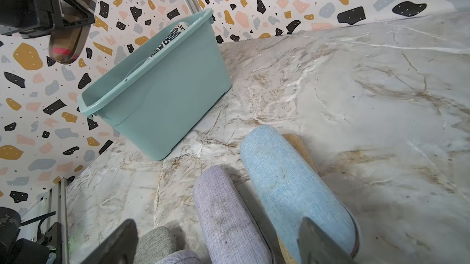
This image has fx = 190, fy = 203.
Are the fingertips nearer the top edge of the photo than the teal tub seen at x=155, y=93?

no

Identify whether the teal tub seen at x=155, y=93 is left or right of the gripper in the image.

left

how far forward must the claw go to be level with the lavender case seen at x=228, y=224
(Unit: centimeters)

8.0

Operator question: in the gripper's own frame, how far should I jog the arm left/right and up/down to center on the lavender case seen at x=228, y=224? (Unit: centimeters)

1.1 right; 10.7 down

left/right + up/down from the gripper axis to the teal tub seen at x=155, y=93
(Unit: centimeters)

12.0 left; 3.1 down

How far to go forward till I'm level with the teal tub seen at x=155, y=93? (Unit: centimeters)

28.1

